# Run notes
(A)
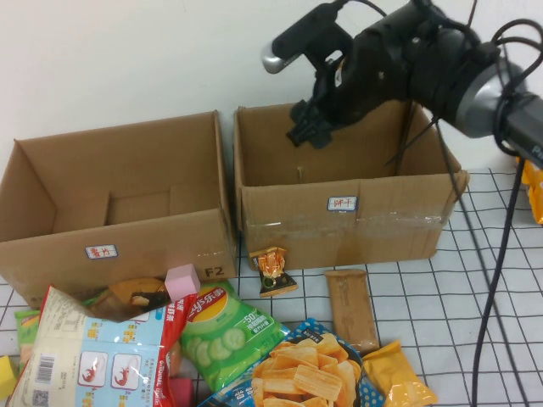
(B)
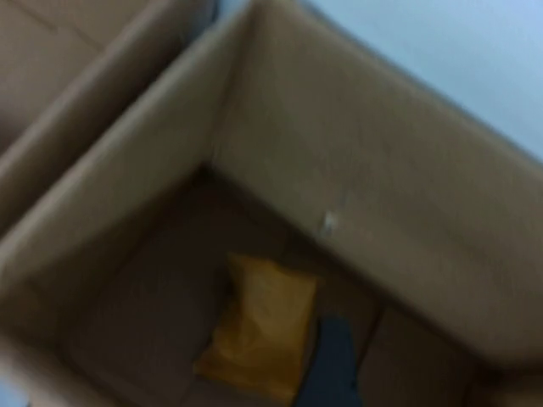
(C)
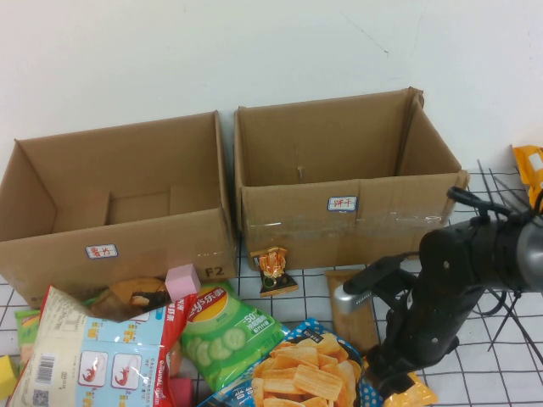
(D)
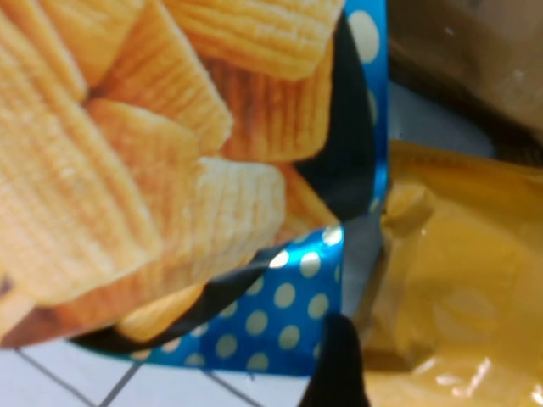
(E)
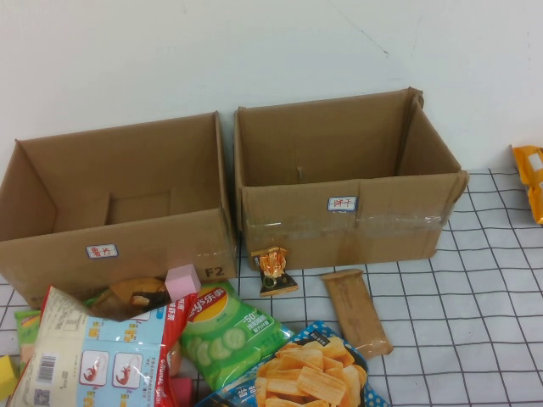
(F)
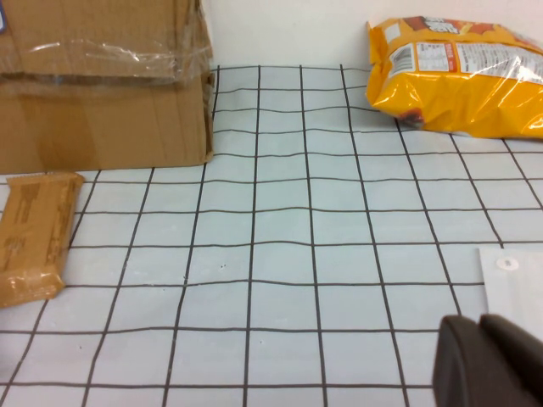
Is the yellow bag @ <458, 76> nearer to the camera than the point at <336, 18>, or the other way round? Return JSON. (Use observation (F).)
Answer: {"result": "yellow bag @ <458, 76>"}
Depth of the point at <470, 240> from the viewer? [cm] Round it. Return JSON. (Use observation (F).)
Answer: {"result_cm": 42}
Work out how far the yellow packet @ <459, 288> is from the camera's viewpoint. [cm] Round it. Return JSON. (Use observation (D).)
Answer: {"result_cm": 13}
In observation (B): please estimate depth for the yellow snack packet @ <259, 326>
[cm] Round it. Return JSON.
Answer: {"result_cm": 32}
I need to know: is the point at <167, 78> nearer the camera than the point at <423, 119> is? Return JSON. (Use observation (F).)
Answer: {"result": true}
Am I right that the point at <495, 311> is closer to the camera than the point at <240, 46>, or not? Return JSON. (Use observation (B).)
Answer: {"result": false}
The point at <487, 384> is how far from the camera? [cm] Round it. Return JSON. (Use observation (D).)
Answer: {"result_cm": 13}
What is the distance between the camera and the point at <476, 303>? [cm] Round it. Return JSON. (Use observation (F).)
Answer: {"result_cm": 38}
